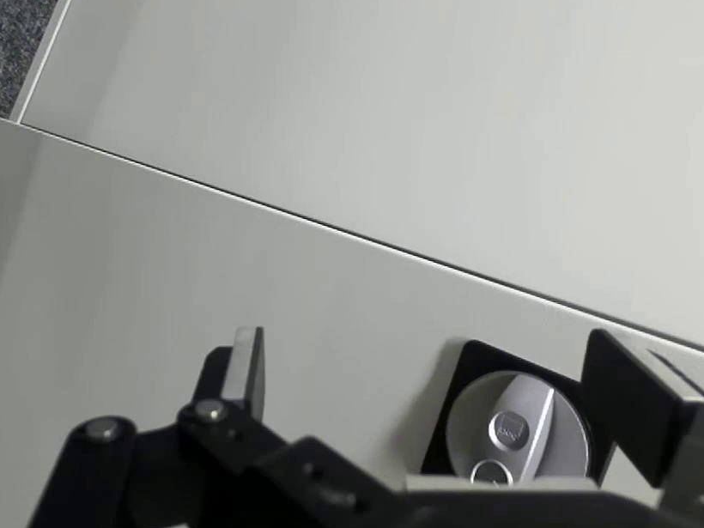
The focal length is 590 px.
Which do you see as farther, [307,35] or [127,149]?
[127,149]

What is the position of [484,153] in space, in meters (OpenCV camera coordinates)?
(0.096, -0.081, 0.442)

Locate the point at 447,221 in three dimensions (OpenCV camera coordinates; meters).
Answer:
(0.070, -0.031, 0.444)

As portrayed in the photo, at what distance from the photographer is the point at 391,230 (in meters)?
0.470

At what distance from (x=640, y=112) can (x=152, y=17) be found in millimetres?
635

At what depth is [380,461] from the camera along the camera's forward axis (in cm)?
35.7

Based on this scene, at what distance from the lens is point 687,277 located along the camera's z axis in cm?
35.4

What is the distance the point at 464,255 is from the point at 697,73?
6.94 inches

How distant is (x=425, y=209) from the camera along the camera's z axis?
18.03 inches

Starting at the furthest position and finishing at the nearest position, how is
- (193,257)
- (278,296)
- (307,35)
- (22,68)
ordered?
(22,68)
(307,35)
(193,257)
(278,296)

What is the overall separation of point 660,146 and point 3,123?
0.821 meters

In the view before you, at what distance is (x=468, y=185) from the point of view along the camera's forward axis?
0.442m

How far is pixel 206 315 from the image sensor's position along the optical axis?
1.547 feet

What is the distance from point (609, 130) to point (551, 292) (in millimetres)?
111

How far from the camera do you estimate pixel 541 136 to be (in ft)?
1.379

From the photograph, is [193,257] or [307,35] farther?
[307,35]

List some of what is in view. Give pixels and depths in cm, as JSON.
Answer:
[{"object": "silver turn handle", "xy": [521, 431], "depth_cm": 30.1}, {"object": "square black plate", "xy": [482, 358], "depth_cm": 32.8}]

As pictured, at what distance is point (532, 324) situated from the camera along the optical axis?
317 millimetres
